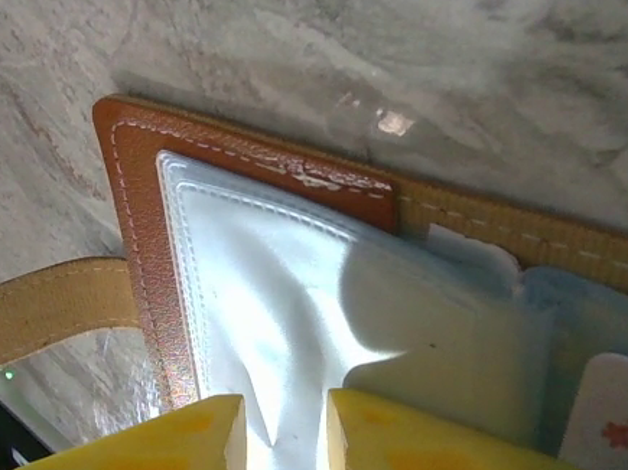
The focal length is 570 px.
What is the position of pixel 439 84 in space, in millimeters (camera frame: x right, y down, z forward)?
(14, -17, 62)

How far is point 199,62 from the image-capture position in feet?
0.268

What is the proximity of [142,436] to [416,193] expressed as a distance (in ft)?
0.157

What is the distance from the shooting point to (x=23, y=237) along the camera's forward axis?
0.521 feet

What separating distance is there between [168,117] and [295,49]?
2.6 centimetres

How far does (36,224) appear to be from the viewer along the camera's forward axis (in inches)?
5.86

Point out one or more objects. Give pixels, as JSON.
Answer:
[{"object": "clear plastic sheet", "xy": [295, 290]}]

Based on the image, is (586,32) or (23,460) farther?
(23,460)

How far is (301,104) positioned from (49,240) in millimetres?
103

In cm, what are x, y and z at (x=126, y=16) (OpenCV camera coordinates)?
(-3.0, -3.5, 8.6)

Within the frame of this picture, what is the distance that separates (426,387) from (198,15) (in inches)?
2.38

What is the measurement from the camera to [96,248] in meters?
0.134

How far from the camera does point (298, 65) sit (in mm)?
72

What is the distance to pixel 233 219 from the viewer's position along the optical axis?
0.281 feet

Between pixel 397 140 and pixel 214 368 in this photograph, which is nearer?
pixel 397 140

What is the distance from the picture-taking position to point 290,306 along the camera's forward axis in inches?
3.46

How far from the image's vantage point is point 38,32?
102 mm

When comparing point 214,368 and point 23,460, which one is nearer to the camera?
point 214,368
